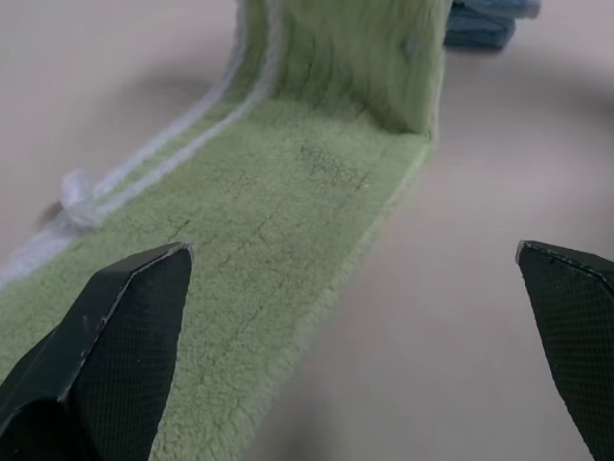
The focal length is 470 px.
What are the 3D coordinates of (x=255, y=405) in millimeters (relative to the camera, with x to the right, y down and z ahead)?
(-14, 49, 132)

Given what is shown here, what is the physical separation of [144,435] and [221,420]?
0.058 m

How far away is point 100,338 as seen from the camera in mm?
63

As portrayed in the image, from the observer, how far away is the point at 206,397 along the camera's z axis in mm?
132

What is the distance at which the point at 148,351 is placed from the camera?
78 millimetres

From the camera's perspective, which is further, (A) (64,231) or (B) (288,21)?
(B) (288,21)

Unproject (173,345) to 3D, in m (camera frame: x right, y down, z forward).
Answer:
(-0.025, 0.022, 0.090)

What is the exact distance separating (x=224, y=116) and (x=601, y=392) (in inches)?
8.18

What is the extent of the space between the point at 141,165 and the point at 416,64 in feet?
0.441

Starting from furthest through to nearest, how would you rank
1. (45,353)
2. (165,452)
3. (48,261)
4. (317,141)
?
(317,141) > (48,261) > (165,452) > (45,353)

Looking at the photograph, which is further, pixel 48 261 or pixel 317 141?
pixel 317 141

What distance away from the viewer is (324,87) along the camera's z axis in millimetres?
244

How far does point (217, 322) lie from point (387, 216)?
80 mm

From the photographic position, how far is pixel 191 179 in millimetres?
202

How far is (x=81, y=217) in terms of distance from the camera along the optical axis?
18.6 centimetres

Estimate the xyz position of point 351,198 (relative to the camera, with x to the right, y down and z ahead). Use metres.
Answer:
(0.019, -0.013, 0.194)

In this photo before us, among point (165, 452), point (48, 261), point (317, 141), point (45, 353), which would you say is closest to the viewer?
point (45, 353)

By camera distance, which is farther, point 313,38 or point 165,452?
point 313,38

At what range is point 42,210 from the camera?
190mm

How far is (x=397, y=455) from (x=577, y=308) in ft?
0.234

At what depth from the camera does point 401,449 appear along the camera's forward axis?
12.8 cm

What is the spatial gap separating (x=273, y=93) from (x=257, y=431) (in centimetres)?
17.8

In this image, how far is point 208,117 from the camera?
0.240 metres
